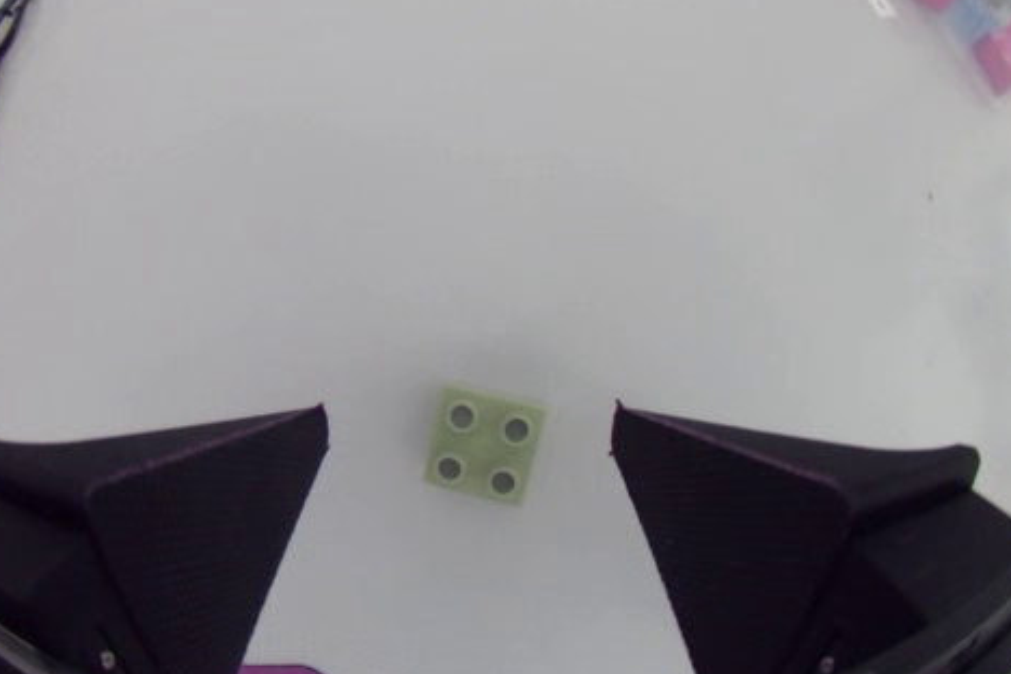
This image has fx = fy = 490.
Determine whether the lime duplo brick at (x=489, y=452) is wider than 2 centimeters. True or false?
true
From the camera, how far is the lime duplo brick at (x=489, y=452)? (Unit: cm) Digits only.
14.3
